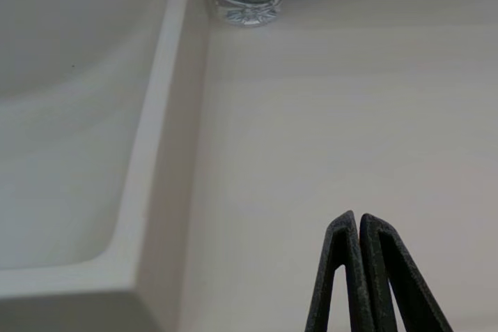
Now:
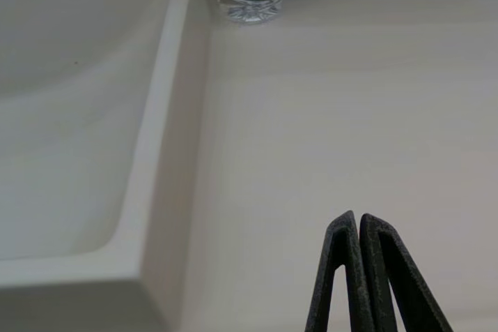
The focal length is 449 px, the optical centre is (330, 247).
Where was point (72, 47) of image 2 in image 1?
[70, 50]
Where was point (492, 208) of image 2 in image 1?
[492, 215]
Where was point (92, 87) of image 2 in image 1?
[90, 91]
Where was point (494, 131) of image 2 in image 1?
[494, 136]
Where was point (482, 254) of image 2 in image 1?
[482, 261]
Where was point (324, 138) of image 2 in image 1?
[323, 143]
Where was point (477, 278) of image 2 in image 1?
[477, 286]
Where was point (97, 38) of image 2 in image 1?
[95, 41]
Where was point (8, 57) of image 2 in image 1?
[5, 60]
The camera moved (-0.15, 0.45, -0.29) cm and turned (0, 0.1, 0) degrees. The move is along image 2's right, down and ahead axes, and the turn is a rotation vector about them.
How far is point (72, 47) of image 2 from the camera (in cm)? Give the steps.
Match in image 1: (70, 50)
Lens distortion: small
Corrected for the turn = (70, 50) rotated by (0, -0.1, 0) degrees = (69, 50)
Shift in x = 69 - 72 = -3 px, too small to triangulate
Estimated depth ≈ 41.2 cm
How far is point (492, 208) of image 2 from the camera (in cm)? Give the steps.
Match in image 1: (492, 215)
Lens distortion: small
Corrected for the turn = (492, 215) rotated by (0, -0.1, 0) degrees = (491, 215)
Shift in y = 215 - 208 = 7 px, too small to triangulate
Estimated depth ≈ 29.5 cm
